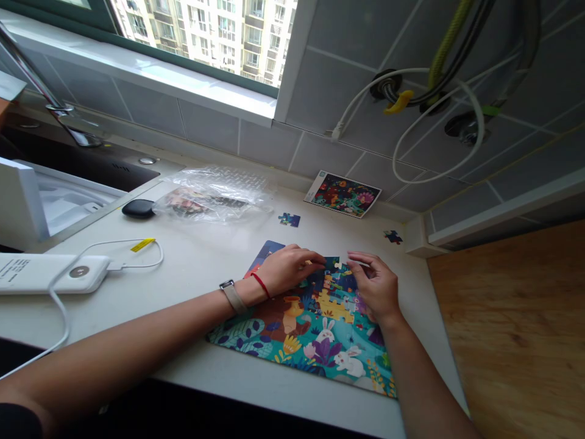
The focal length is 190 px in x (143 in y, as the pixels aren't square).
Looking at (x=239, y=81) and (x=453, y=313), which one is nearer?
(x=453, y=313)

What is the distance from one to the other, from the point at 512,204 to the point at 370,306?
344 millimetres

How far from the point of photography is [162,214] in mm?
413

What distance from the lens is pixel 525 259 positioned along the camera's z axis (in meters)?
0.321

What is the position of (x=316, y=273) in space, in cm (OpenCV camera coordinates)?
(5.0, 14.8, 39.4)

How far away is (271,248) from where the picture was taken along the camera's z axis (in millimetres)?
409

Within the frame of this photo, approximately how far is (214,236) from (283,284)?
7.92 inches

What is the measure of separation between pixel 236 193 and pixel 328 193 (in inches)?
9.47

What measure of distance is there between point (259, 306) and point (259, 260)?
0.102m

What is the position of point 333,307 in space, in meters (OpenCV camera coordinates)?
(0.078, 0.217, 0.361)

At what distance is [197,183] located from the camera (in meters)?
0.421

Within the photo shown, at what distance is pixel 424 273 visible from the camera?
47.3 centimetres

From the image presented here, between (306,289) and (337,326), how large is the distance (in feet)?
0.306

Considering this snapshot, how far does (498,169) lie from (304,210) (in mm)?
434

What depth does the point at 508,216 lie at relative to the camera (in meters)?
0.335

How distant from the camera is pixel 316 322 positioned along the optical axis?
33.5 centimetres

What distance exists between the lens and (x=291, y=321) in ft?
1.077

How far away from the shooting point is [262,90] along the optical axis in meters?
0.450

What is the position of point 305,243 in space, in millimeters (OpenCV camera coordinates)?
(32, 72, 440)
